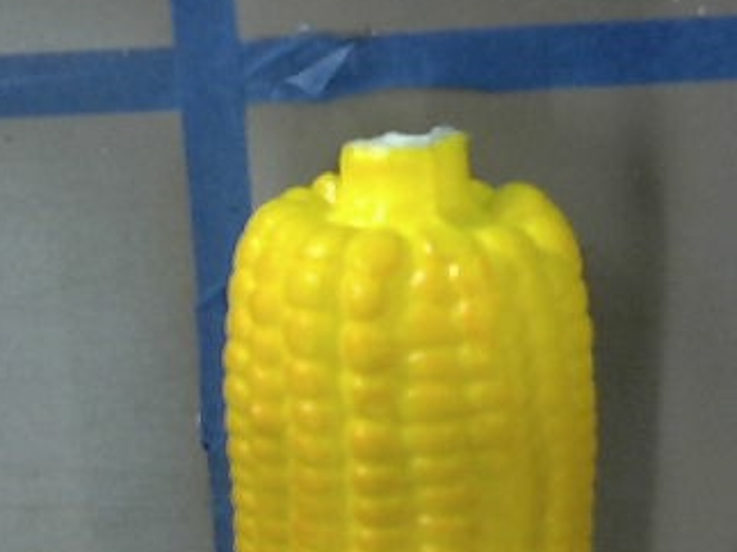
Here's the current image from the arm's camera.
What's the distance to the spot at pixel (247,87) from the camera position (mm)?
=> 164mm
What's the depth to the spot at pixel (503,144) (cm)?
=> 16.5cm
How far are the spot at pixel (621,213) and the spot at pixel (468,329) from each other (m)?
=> 0.049m
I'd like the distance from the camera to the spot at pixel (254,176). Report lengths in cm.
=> 16.8cm
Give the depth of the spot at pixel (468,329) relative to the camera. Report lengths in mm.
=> 131mm
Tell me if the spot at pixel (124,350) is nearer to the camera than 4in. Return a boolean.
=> false
